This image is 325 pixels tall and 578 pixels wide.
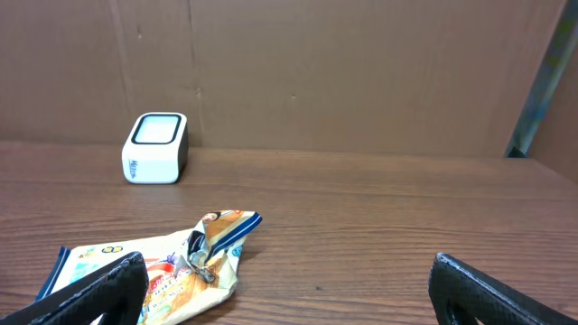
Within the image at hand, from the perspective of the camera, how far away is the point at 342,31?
0.541 m

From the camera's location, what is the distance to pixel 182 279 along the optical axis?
0.265 metres

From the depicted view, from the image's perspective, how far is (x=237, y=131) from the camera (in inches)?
24.74

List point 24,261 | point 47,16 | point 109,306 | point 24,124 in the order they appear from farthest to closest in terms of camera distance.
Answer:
point 24,124, point 47,16, point 24,261, point 109,306

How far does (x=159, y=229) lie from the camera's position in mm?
388

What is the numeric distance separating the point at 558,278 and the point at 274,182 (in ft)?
1.279

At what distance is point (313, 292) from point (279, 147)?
38.0cm

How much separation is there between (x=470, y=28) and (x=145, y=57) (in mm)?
615

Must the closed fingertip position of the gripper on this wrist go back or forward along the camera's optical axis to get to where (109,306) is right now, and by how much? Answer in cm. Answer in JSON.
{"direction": "back", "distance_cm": 1.9}

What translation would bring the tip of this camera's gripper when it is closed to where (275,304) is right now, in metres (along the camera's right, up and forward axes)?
(-0.011, -0.108, 0.196)

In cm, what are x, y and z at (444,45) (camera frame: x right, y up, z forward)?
(29.9, 21.8, 54.9)

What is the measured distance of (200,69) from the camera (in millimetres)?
574

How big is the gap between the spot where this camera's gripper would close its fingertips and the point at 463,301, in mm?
51

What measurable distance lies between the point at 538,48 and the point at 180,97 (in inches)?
27.60

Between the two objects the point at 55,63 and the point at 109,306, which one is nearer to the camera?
the point at 109,306

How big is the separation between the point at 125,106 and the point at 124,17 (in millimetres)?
170

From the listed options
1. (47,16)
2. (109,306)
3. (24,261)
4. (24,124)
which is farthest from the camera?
(24,124)

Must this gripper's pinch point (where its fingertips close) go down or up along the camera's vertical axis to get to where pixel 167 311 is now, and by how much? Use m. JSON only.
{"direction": "down", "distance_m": 0.091}

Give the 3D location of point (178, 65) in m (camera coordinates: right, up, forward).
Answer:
(-0.211, 0.188, 0.571)

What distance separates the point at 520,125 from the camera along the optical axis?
62.5cm

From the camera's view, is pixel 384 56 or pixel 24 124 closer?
pixel 384 56

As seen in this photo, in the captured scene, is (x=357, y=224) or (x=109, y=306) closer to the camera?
(x=109, y=306)

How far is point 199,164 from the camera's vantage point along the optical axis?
1.850 feet

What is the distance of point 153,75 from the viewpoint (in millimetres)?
579

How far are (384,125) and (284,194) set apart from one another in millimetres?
285

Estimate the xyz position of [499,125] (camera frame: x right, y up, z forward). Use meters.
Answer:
(0.454, 0.077, 0.617)

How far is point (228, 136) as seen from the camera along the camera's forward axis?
634mm
